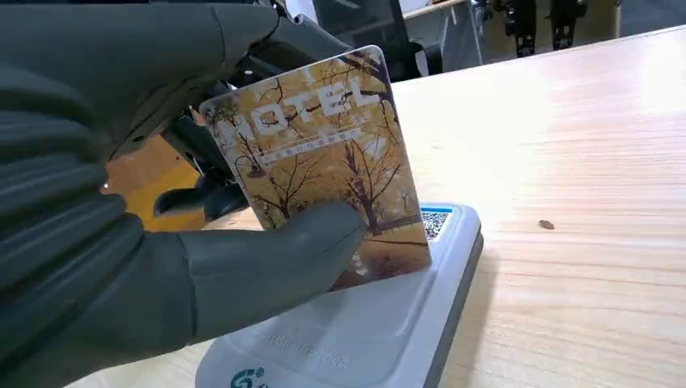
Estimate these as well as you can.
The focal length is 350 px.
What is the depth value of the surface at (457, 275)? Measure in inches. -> 5.5 inches
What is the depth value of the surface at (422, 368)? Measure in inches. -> 4.3 inches
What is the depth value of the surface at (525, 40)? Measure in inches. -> 72.5 inches
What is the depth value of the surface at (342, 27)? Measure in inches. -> 57.5 inches
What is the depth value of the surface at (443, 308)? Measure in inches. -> 5.0 inches
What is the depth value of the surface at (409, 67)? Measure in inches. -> 57.6 inches
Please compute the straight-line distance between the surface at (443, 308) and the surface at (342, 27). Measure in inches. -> 60.7 inches
